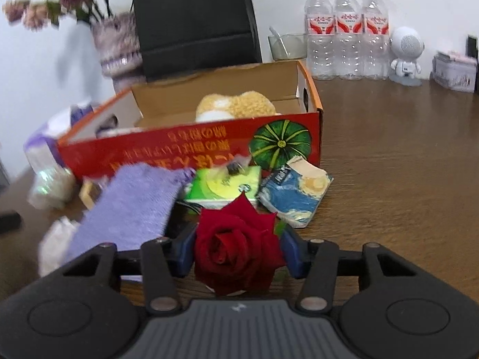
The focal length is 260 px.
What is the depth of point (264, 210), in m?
0.22
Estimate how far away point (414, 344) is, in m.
0.04
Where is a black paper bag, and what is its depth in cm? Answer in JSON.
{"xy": [196, 21], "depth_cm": 45.4}
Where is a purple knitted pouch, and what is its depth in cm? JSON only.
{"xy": [131, 212], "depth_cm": 19.5}
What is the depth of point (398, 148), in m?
0.27
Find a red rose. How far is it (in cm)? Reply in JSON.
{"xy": [238, 251], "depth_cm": 11.1}
